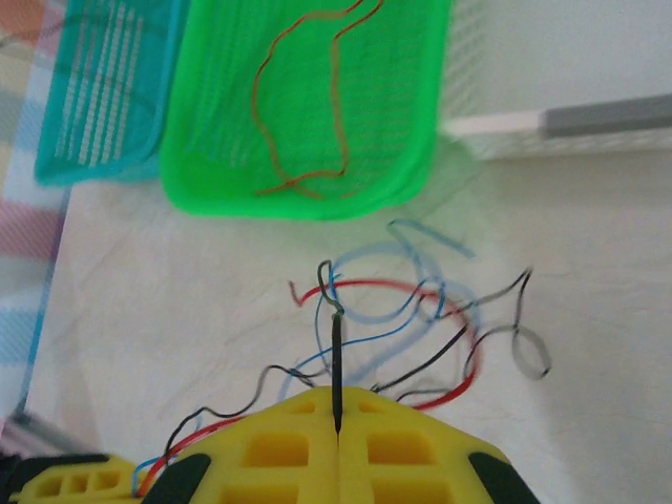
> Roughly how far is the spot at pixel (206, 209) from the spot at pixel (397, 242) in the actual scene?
Just about 16.0 cm.
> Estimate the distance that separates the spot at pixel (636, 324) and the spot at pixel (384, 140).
~23.1 cm
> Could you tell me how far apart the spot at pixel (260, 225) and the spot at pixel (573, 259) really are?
Estimated: 28.7 cm.
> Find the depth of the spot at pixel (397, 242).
It's roughly 34.6 cm from the lens.
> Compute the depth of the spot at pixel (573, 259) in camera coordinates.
Looks like 27.3 cm.
